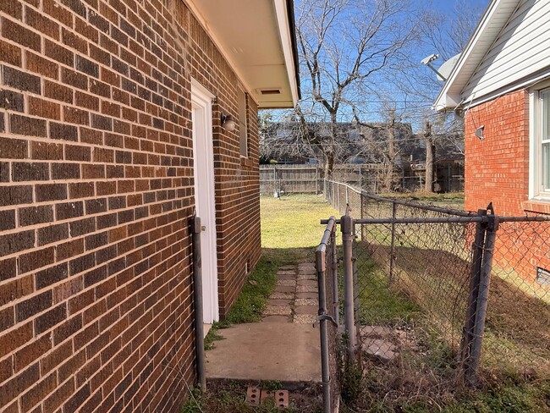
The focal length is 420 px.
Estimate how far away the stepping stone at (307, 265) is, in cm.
750.8
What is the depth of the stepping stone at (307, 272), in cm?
699.6
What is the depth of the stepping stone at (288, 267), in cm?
732.8
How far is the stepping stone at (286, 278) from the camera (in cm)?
668.8
